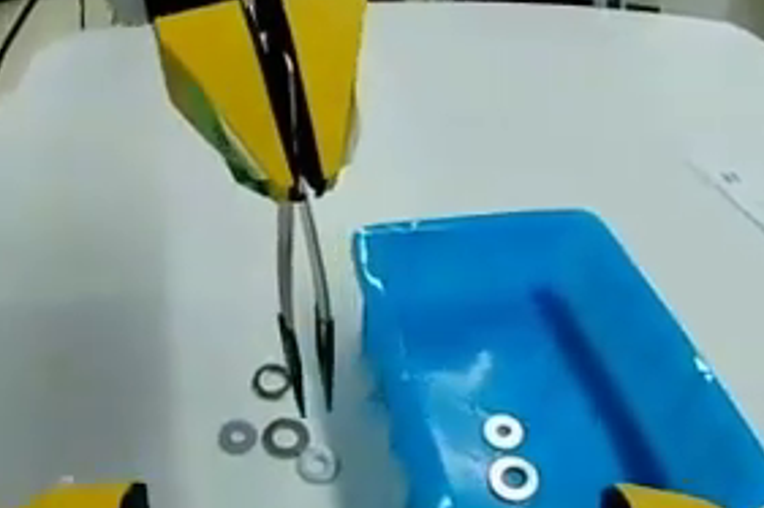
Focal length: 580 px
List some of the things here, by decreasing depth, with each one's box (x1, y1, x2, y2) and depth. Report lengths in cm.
- metal washer: [250, 361, 294, 402]; 24.6 cm
- metal washer: [481, 413, 525, 451]; 22.8 cm
- metal washer: [218, 418, 258, 456]; 22.2 cm
- metal washer: [296, 446, 340, 484]; 21.5 cm

